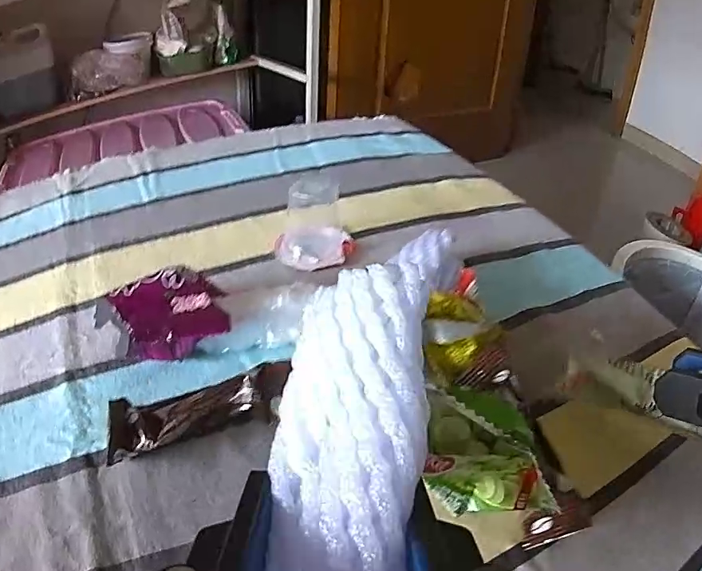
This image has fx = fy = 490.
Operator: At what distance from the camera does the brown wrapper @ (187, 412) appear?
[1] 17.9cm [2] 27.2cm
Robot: [1] 17.9cm
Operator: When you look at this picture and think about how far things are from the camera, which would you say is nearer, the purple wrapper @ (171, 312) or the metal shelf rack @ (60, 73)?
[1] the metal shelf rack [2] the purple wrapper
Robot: [2] the purple wrapper
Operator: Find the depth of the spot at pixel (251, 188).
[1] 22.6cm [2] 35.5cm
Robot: [2] 35.5cm
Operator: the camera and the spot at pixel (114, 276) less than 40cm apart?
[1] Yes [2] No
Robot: [1] Yes
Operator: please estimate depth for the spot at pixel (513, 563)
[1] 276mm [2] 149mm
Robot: [2] 149mm
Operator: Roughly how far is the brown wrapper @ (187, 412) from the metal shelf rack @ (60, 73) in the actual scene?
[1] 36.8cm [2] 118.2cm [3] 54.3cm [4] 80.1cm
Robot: [2] 118.2cm
